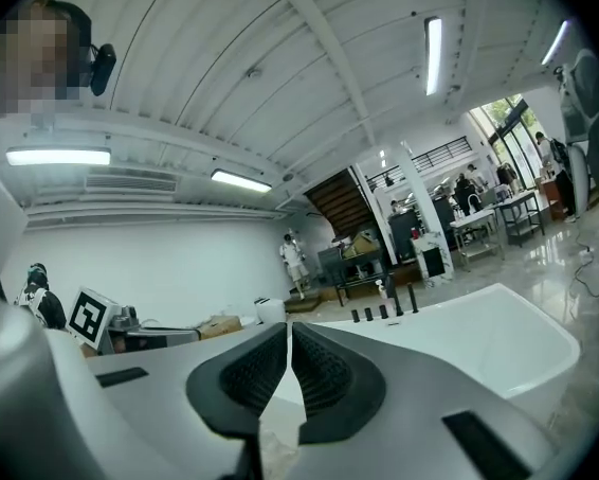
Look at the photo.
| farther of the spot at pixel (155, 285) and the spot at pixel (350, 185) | spot at pixel (350, 185) |
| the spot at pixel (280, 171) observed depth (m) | 3.0 |
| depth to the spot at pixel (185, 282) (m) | 2.4 |
